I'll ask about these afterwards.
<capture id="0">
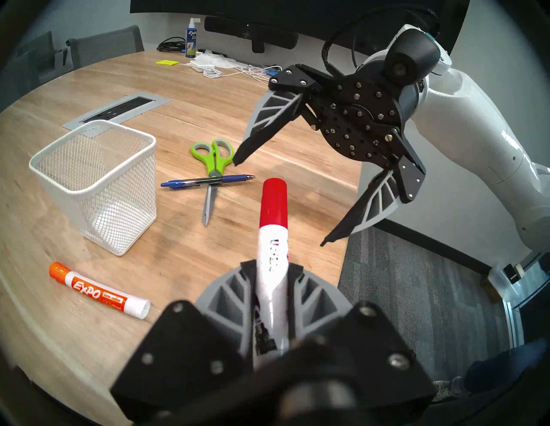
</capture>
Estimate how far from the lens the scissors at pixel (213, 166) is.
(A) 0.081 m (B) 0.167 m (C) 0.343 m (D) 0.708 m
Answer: (C)
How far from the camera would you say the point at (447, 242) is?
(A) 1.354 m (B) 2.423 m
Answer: (A)
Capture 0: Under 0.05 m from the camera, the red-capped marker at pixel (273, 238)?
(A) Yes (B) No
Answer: (B)
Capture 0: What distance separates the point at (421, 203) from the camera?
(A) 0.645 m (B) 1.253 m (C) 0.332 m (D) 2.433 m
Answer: (B)
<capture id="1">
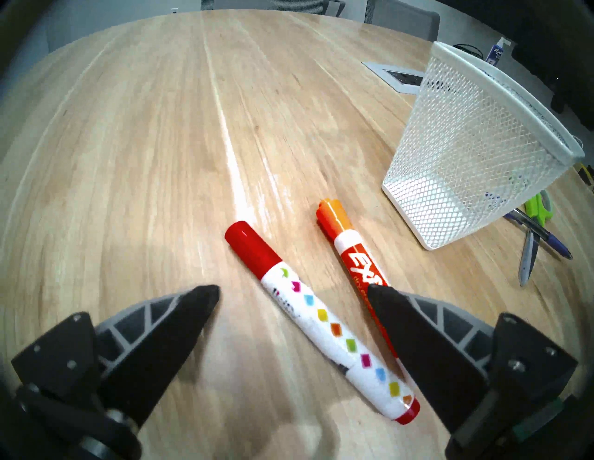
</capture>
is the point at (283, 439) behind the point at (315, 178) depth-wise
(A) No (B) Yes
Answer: (A)
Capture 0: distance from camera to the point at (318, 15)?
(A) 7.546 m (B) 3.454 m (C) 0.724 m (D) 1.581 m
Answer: (C)
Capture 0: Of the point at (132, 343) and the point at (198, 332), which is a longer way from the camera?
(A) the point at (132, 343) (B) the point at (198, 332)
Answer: (A)
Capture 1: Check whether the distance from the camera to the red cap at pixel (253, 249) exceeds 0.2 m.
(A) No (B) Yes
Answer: (A)
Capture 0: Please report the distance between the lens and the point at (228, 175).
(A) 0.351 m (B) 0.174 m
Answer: (A)
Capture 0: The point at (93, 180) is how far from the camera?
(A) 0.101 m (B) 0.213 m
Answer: (B)
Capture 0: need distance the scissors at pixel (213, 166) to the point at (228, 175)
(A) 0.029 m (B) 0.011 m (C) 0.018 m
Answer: (A)
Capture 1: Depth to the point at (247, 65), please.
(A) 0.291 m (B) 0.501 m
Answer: (A)
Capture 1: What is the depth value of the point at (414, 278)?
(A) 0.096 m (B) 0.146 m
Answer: (B)
